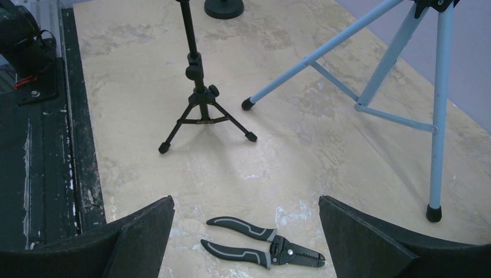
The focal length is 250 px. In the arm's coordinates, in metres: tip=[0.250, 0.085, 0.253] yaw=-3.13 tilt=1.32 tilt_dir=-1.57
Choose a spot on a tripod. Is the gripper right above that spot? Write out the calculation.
Tripod: pixel (200, 103)
Where the gripper would land: (241, 265)
Error right in the picture ≈ -0.069 m
Error up in the picture ≈ 0.227 m
Picture right, in the arm's axes = (cos(yaw), sin(yaw)) = (cos(-3.13), sin(-3.13)) = (-1.000, -0.012)
Picture up, in the arm's axes = (-sin(yaw), cos(yaw)) = (0.012, -1.000)
Move = error right · picture right + error up · picture up = -0.069 · (-1.000, -0.012) + 0.227 · (0.012, -1.000) = (0.072, -0.226) m
Target = tip + move = (0.250, 0.085) + (0.072, -0.226) = (0.322, -0.141) m
Length of the move = √(0.072² + (-0.226)²) = 0.237 m
Lined up (within 0.02 m)? 0.237 ≥ 0.02, so no
